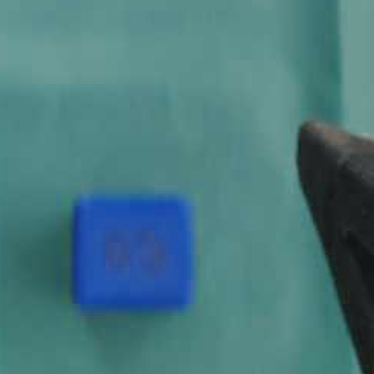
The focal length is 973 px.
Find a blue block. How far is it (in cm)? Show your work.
Position in the image: (130, 254)
Edge pixels: (73, 252), (194, 252)
Apparent size = 194 − 73 = 121 px
True size ≈ 4.0 cm
Distance = focal length × true size / apparent size = 973 × 4.0 / 121 = 32.2 cm
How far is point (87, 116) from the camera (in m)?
0.37
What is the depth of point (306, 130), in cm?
16.1
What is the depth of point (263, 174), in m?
0.37
